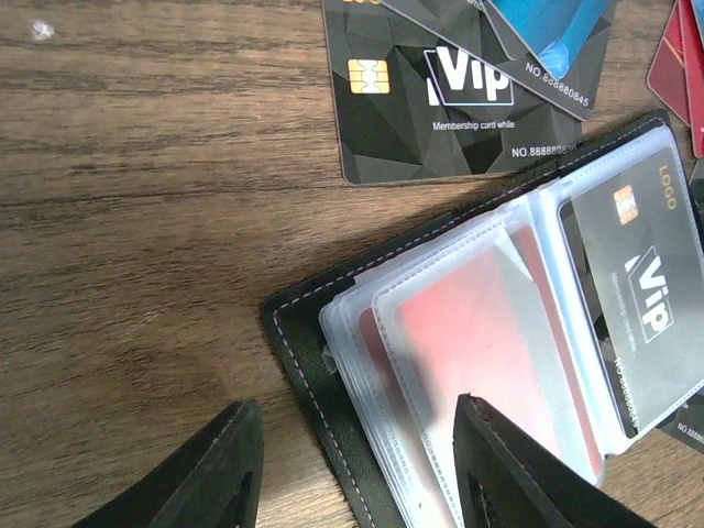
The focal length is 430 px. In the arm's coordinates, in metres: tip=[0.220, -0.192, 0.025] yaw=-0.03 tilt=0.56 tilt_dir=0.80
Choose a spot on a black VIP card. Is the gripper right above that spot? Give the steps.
Black VIP card: at (426, 112)
Where the gripper would land: (338, 406)
Gap right in the picture ≈ 0.027 m
Gap up in the picture ≈ 0.076 m
Picture right, in the arm's axes = (cos(yaw), sin(yaw)) = (cos(-0.03), sin(-0.03)) = (1.000, -0.030)
Picture up, in the arm's axes = (-sin(yaw), cos(yaw)) = (0.030, 1.000)
Move = gap right × picture right + gap up × picture up = 0.027 × (1.000, -0.030) + 0.076 × (0.030, 1.000) = (0.029, 0.075) m
Goal = tip + move = (0.220, -0.192) + (0.029, 0.075) = (0.249, -0.117) m
Distance to move = √(0.029² + 0.075²) = 0.080 m
Lined up (within 0.02 m)? 0.080 ≥ 0.02, so no
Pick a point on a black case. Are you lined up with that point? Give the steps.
Black case: at (289, 314)
Where the gripper would land: (338, 406)
Gap right in the picture ≈ -0.012 m
Gap up in the picture ≈ 0.023 m
Picture right, in the arm's axes = (cos(yaw), sin(yaw)) = (cos(-0.03), sin(-0.03)) = (1.000, -0.030)
Picture up, in the arm's axes = (-sin(yaw), cos(yaw)) = (0.030, 1.000)
Move = gap right × picture right + gap up × picture up = -0.012 × (1.000, -0.030) + 0.023 × (0.030, 1.000) = (-0.011, 0.023) m
Goal = tip + move = (0.220, -0.192) + (-0.011, 0.023) = (0.209, -0.169) m
Distance to move = √((-0.011)² + 0.023²) = 0.025 m
Lined up (within 0.02 m)? 0.025 ≥ 0.02, so no
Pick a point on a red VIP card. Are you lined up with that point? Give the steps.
Red VIP card: at (666, 76)
Where the gripper would land: (338, 406)
Gap right in the picture ≈ 0.128 m
Gap up in the picture ≈ 0.101 m
Picture right, in the arm's axes = (cos(yaw), sin(yaw)) = (cos(-0.03), sin(-0.03)) = (1.000, -0.030)
Picture up, in the arm's axes = (-sin(yaw), cos(yaw)) = (0.030, 1.000)
Move = gap right × picture right + gap up × picture up = 0.128 × (1.000, -0.030) + 0.101 × (0.030, 1.000) = (0.131, 0.097) m
Goal = tip + move = (0.220, -0.192) + (0.131, 0.097) = (0.351, -0.095) m
Distance to move = √(0.131² + 0.097²) = 0.163 m
Lined up (within 0.02 m)? 0.163 ≥ 0.02, so no
